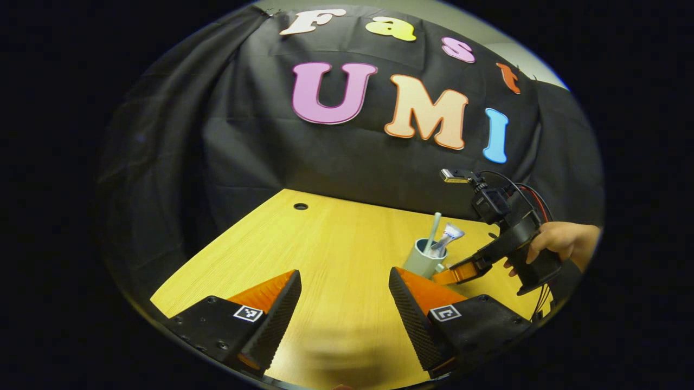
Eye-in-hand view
Is the surface at (259,138) farther from the camera than the cup at (422,261), or is it the other way around? surface at (259,138)
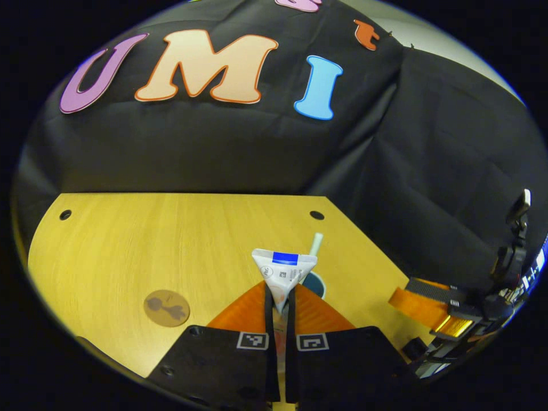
Is the coaster at (167,307) farther from the camera than the toothpaste at (283,272), or is it the other way around? coaster
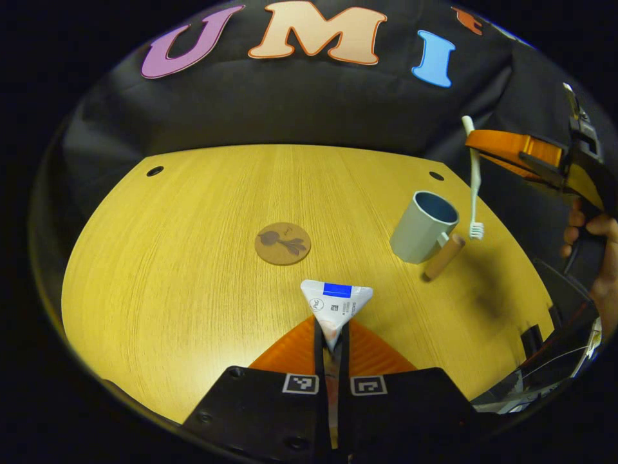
Is the surface at (199,124) farther from the camera than the cup at (423,225), or is it the other way around? surface at (199,124)
